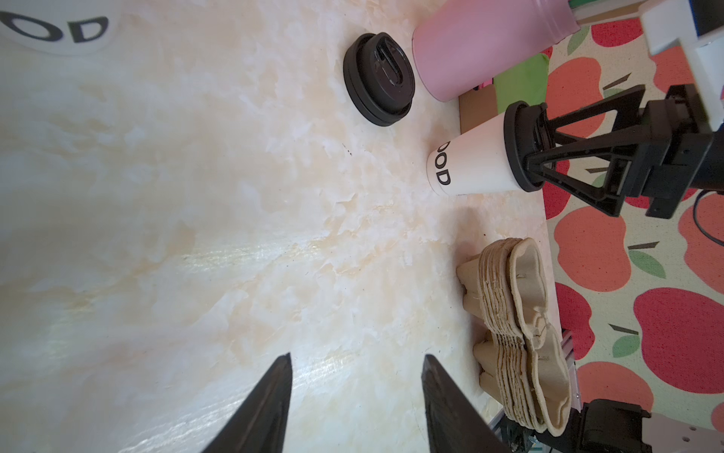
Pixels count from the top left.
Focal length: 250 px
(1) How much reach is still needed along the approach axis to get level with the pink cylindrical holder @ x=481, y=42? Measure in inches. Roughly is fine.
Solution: It's 11 in.
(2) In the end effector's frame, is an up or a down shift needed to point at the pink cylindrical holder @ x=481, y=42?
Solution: For pointing at the pink cylindrical holder @ x=481, y=42, the required vertical shift in gripper coordinates is up.
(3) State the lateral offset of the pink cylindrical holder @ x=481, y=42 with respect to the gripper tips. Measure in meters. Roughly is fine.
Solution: For the pink cylindrical holder @ x=481, y=42: 0.14 m right.
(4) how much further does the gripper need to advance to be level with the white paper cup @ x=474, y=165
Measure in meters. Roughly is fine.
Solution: Still 0.22 m.
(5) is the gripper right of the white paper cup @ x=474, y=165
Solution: No
